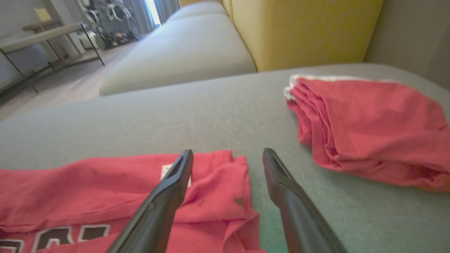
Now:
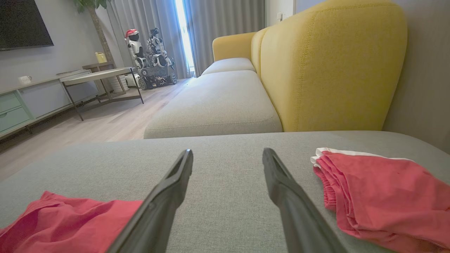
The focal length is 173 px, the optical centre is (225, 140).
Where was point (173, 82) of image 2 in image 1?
[136, 38]
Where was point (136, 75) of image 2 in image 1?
[91, 33]
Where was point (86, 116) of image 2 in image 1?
[40, 87]
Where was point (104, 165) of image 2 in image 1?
[43, 131]
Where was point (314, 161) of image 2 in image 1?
[288, 92]
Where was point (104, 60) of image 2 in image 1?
[48, 17]
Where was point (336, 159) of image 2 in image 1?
[312, 84]
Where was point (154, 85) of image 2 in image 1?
[114, 44]
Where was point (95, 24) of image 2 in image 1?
out of view
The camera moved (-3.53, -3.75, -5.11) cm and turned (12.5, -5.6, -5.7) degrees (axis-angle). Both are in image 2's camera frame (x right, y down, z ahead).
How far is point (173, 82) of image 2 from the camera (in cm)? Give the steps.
Same point in image 1: (136, 38)
Lens distortion: small
With the camera's turn undone = (136, 38) rotated by (-12.5, 5.6, 5.7) degrees = (171, 80)
Parallax in x = 171 - 173 = -2 px, too small to triangulate
Estimated depth ≈ 331.9 cm
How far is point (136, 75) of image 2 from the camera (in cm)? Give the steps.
Same point in image 1: (91, 33)
Lens distortion: too large to triangulate
Estimated depth ≈ 330.8 cm
